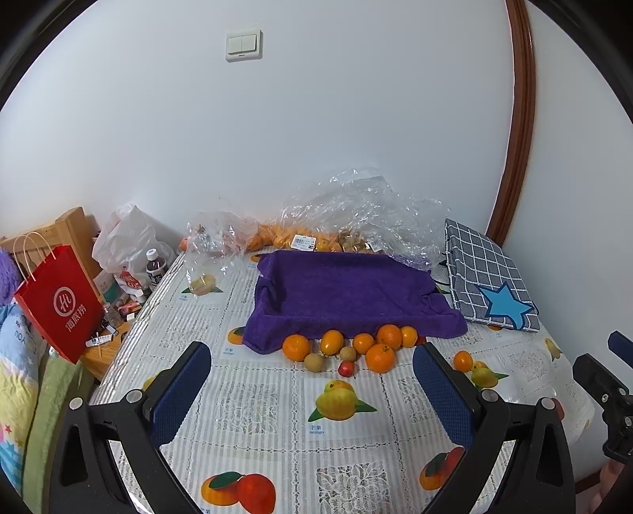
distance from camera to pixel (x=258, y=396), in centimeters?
28.2
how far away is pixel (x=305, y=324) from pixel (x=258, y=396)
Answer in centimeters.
12.9
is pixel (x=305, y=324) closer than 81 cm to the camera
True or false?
true
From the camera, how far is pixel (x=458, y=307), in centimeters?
41.7
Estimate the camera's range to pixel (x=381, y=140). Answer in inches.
21.3
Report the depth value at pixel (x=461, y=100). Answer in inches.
17.6
